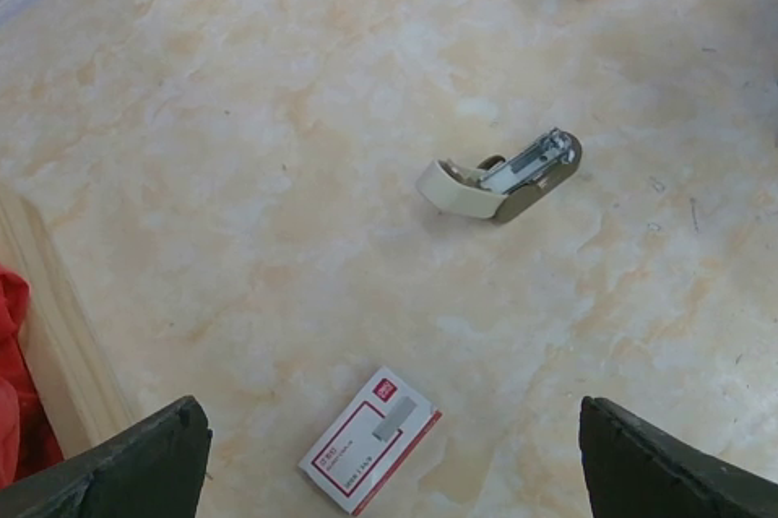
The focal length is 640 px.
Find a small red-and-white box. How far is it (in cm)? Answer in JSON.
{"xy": [379, 429], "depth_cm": 32.1}
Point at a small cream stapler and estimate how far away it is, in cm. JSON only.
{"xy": [496, 190], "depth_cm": 33.5}
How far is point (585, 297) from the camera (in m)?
0.333
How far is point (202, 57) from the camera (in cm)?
42.4
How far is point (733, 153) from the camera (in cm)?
34.0
